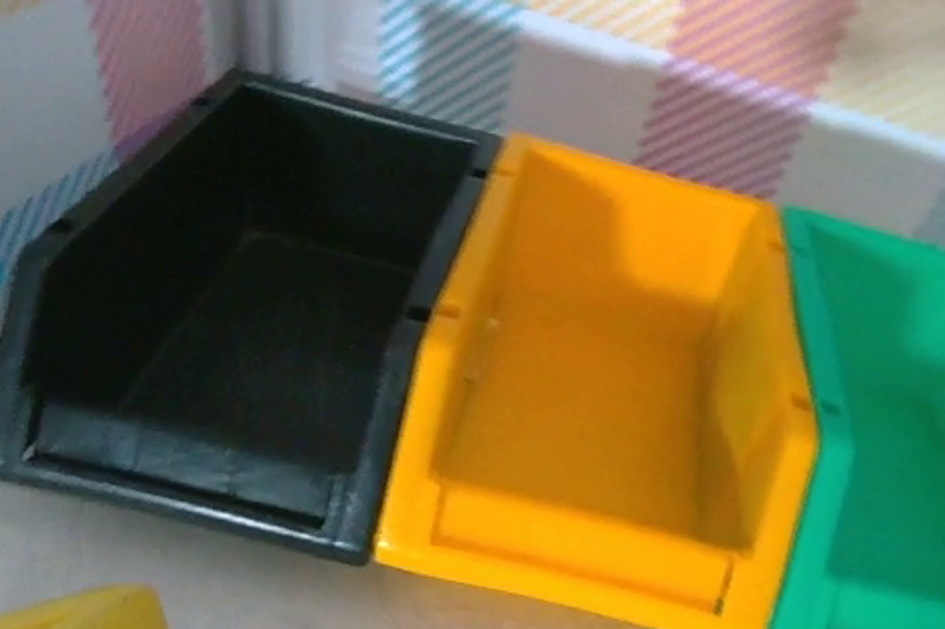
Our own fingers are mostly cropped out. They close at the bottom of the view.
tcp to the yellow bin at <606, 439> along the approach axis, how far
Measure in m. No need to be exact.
Approx. 0.20 m

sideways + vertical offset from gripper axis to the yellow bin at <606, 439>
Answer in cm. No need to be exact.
Right by 2 cm, then down by 11 cm

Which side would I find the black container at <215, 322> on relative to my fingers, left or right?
Left

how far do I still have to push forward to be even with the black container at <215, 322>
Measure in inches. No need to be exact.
Approx. 9 in

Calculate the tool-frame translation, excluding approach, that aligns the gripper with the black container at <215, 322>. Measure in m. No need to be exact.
Left by 0.14 m, then down by 0.07 m

